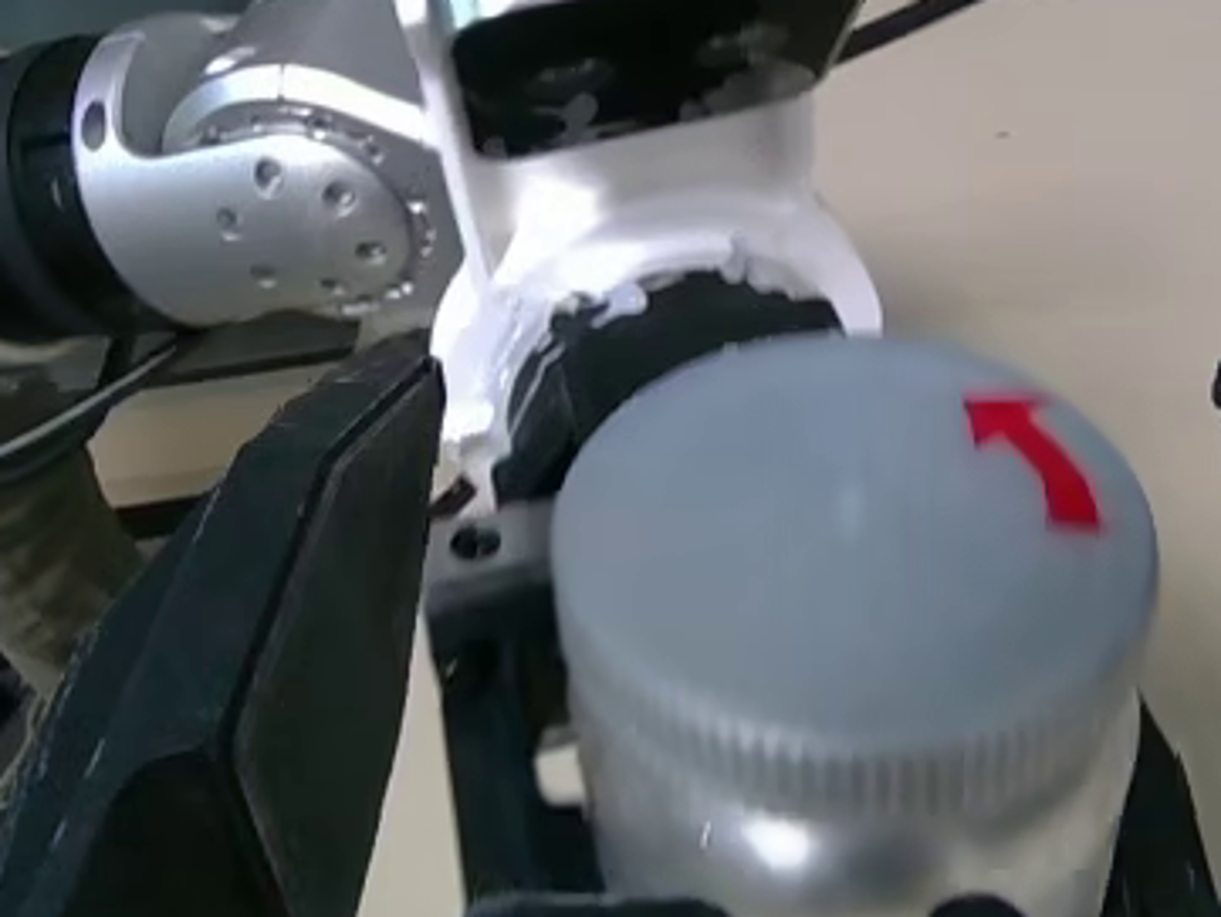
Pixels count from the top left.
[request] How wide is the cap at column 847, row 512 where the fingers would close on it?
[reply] 1.8 inches
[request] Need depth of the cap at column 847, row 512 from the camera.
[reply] 4.2 inches
